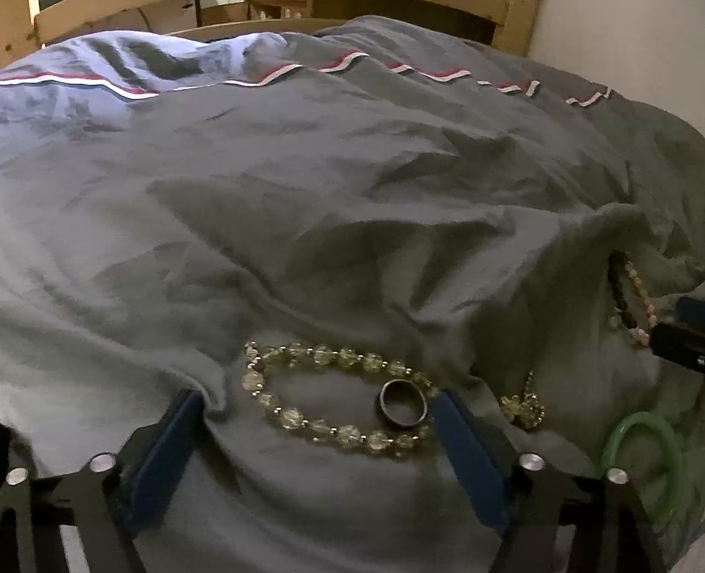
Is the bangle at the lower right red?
No, it's green.
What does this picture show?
It shows a few pieces of jewelry lying on rumpled grey bedding, with dark gripper fingers reaching in from the bottom.
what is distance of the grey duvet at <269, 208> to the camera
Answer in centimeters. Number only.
14.1
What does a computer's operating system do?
It manages the computer's hardware and lets other programs run on it.
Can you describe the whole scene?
Several pieces of jewelry, including beaded bracelets, a ring and a bangle, are spread over a wrinkled grey cover on a bed. The cover has a striped trim near the far side, with a wooden frame and a pale wall behind it. Parts of grippers with dark blue pads show at the bottom and right edges.
